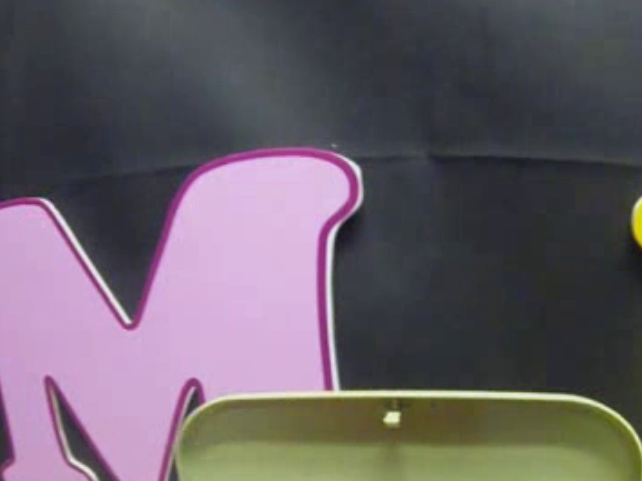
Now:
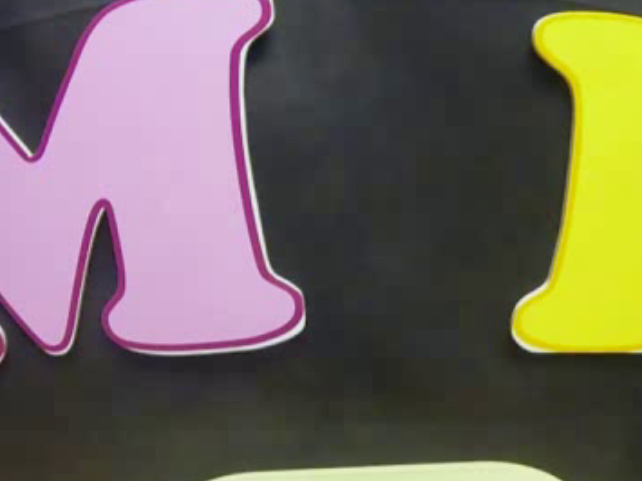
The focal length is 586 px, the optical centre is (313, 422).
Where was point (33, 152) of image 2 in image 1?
[130, 320]
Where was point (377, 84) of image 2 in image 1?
[467, 278]
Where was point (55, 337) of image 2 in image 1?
out of view
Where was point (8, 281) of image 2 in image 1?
[103, 437]
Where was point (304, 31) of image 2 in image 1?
[395, 211]
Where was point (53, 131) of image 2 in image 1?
[148, 301]
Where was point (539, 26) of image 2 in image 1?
[640, 208]
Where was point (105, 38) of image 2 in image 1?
[196, 207]
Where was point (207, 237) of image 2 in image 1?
hidden
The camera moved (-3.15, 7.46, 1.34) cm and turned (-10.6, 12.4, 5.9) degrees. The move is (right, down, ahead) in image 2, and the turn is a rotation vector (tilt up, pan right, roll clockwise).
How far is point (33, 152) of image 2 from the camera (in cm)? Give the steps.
In image 1: (130, 320)
Lens distortion: too large to triangulate
Estimated depth ≈ 32.7 cm
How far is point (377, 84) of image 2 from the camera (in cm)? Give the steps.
In image 1: (467, 278)
Lens distortion: too large to triangulate
Estimated depth ≈ 30.6 cm
